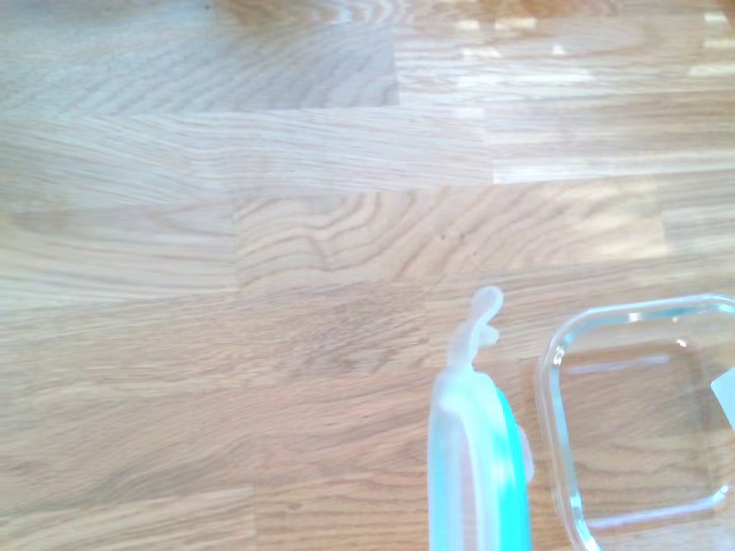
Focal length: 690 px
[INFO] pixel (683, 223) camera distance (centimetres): 41.8
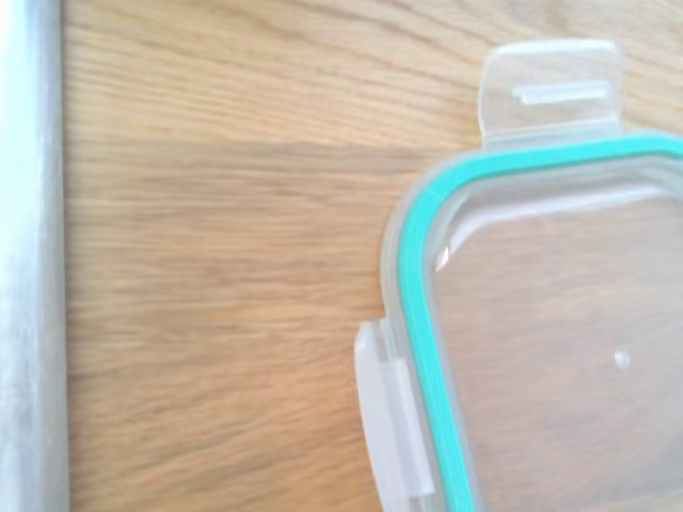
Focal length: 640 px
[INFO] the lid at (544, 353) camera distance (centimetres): 18.2
